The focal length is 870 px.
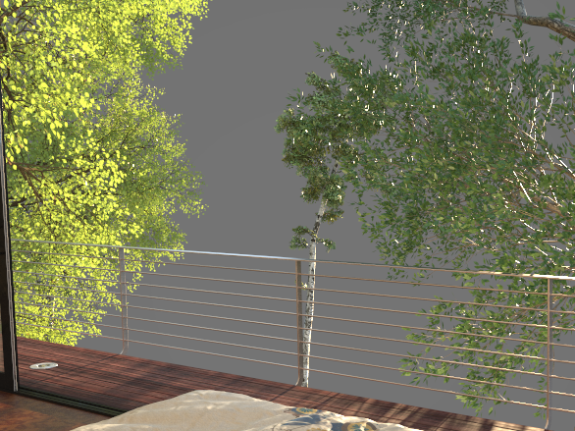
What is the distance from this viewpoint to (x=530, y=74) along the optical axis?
372 inches

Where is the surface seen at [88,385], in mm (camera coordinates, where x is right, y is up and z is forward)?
(-1199, -1042, 5481)

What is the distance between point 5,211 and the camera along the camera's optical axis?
5.35 m

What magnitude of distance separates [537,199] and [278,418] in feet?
29.4

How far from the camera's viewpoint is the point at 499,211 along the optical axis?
22.6 ft

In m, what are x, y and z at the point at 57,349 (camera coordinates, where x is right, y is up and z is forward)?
(-1.67, -0.99, 6.63)

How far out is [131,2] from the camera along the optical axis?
12.1 metres

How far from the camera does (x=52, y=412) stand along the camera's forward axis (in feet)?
16.2

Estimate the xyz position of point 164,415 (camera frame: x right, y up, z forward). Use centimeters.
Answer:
(-37, -60, 266)

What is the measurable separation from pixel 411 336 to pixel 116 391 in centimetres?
433

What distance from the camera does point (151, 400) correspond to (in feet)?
16.6

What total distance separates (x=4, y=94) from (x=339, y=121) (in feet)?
40.3

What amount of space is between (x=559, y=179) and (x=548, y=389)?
119 inches

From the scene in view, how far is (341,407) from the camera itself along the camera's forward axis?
4715mm

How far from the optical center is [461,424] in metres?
4.30

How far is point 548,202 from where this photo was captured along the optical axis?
10.8 m
